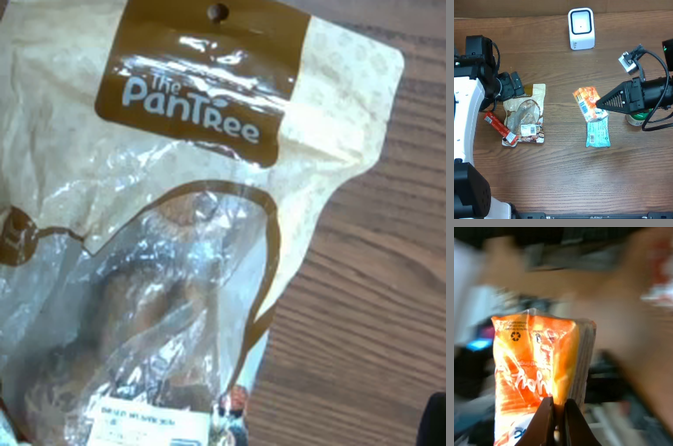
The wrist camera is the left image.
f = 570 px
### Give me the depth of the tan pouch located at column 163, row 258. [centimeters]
roughly 21.5 centimeters

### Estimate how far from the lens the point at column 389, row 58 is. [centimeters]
roughly 24.0 centimeters

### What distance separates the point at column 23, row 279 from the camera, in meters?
roughly 0.207 meters

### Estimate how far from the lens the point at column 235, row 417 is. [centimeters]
roughly 24.0 centimeters

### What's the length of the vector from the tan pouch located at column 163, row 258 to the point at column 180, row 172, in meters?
roughly 0.033 meters

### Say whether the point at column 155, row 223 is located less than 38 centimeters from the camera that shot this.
yes

